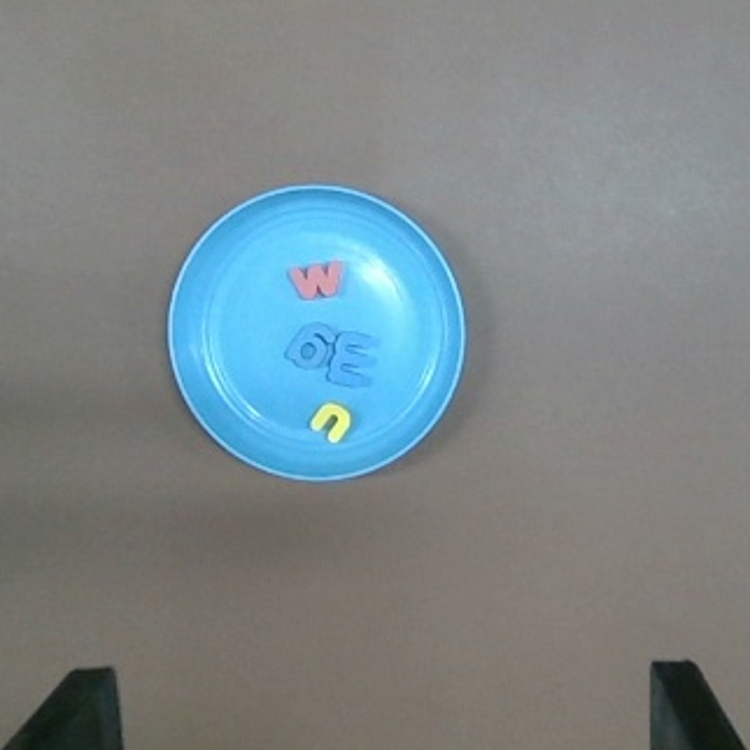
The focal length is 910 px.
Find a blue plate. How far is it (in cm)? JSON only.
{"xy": [315, 315], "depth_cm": 62.1}
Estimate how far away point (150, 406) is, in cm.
62.9
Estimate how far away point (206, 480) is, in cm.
63.4
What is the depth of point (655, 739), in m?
0.14
